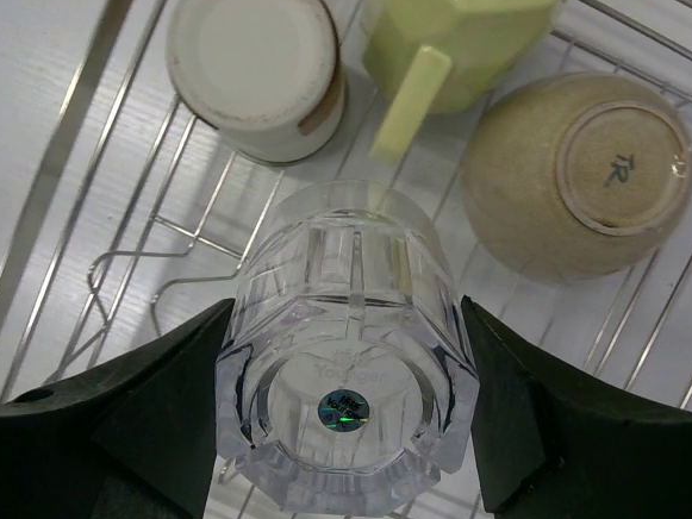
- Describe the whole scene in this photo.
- Two dark gripper fingers are on either side of a clear, faceted plastic or glass cup, above a metal wire rack on a pale surface. Behind it are a whitish cup, a yellow-green cup with a handle, and an upside-down tan bowl with a dark mark on its base.
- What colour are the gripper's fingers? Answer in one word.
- Black
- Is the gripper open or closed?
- The gripper is partly open, with its fingers on either side of a clear cup.
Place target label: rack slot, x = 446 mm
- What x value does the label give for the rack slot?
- The label gives an x value of 446 mm.
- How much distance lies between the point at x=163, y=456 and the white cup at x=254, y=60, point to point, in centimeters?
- ~14.1 centimeters
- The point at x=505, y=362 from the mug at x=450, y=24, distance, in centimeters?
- ~12.5 centimeters
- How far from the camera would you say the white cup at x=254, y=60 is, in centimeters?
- ~17.7 centimeters
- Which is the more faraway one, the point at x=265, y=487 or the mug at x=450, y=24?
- the mug at x=450, y=24
